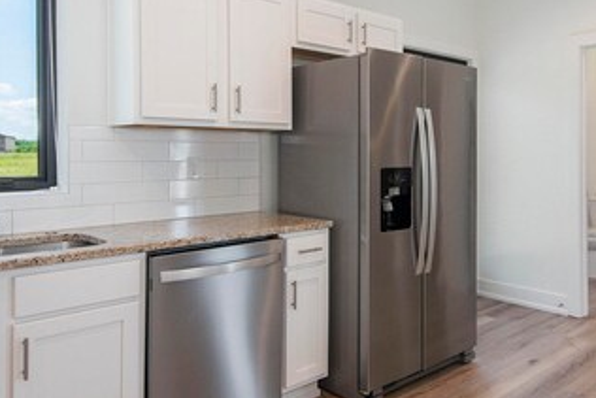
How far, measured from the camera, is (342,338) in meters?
3.02

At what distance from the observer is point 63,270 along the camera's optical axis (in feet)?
7.15

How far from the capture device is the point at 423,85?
2998mm

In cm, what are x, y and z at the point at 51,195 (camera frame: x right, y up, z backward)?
(-107, 3, -272)

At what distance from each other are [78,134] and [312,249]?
1.22 metres

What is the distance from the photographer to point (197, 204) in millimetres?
3173

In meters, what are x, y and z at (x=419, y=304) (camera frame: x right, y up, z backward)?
(0.68, -0.58, -3.10)

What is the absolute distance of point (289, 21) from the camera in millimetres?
3046

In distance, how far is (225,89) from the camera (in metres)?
2.85

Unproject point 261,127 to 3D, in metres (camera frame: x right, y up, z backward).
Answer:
(-0.18, 0.39, -3.02)

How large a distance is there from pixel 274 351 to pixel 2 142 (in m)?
1.53

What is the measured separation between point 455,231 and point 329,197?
2.68 feet

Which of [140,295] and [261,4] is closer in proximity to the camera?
[140,295]

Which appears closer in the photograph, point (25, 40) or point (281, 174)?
point (25, 40)

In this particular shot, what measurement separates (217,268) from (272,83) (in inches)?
41.6

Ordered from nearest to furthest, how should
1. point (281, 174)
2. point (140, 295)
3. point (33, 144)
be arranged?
point (140, 295)
point (33, 144)
point (281, 174)

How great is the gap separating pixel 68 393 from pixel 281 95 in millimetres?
1659

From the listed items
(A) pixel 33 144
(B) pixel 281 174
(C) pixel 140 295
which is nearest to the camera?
(C) pixel 140 295

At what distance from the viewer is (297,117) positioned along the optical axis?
317 centimetres

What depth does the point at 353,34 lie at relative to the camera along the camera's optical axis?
3.33 metres

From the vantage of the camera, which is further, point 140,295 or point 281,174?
point 281,174

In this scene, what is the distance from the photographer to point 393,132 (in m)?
2.87

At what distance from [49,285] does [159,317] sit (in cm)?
43
